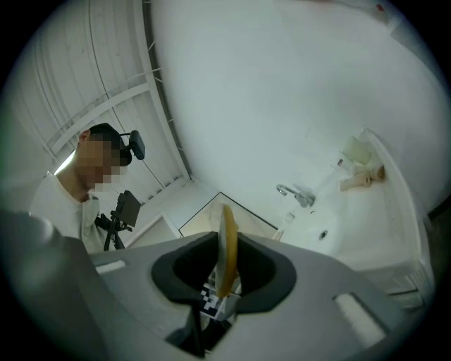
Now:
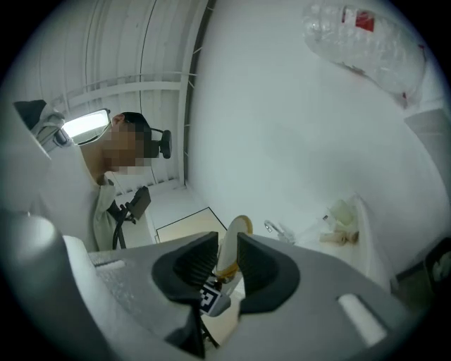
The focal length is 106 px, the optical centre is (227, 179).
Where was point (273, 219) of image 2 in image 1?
[285, 182]
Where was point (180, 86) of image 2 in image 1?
[148, 85]
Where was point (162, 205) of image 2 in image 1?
[177, 205]
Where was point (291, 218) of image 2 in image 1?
[304, 174]
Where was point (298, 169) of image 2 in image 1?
[294, 118]
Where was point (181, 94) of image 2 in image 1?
[152, 92]
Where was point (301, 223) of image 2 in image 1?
[316, 177]
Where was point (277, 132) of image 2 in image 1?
[258, 87]
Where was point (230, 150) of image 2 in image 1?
[219, 126]
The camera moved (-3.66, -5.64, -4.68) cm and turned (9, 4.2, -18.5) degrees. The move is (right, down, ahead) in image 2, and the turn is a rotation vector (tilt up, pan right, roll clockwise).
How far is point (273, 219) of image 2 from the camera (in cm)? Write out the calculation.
In image 1: (285, 182)
Lens distortion: too large to triangulate
Depth by eye ≈ 75.7 cm
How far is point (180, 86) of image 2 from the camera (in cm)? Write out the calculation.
In image 1: (148, 85)
Lens distortion: too large to triangulate
Depth by eye ≈ 100.3 cm
